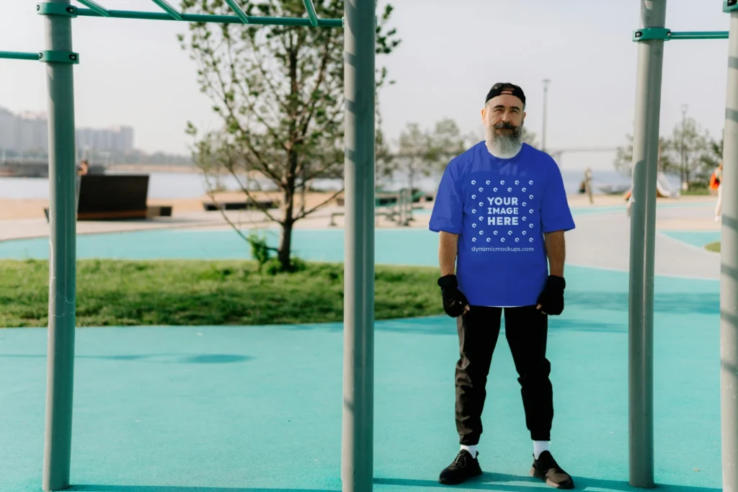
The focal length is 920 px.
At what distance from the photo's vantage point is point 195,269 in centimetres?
1319

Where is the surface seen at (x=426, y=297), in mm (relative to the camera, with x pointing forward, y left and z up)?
(10586, -658, -596)

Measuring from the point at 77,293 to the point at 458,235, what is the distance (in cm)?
757

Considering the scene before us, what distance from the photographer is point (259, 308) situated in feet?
31.5

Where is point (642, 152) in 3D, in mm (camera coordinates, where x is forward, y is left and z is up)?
(3994, -1186, 406)

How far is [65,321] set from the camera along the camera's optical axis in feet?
12.7

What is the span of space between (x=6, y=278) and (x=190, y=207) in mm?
25593

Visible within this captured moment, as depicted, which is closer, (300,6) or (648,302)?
(648,302)

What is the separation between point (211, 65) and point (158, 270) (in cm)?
296

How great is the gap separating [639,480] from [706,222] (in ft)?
81.1

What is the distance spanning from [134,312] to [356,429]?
611cm

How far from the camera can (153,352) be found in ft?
23.9

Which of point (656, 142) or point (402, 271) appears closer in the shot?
point (656, 142)

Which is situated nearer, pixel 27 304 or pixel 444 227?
pixel 444 227

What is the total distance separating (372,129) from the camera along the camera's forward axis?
345cm

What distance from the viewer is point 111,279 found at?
12.0 m

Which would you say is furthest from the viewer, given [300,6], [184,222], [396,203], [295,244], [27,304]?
[396,203]

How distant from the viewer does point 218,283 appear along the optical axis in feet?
37.9

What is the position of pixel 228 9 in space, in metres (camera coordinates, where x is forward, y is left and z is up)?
(13.03, 1.99, 3.34)

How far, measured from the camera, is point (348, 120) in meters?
3.45

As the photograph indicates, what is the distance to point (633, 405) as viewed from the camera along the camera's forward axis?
4.04m

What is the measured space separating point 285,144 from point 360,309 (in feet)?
29.4

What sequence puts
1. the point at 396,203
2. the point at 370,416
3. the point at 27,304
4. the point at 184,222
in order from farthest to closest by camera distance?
the point at 396,203, the point at 184,222, the point at 27,304, the point at 370,416
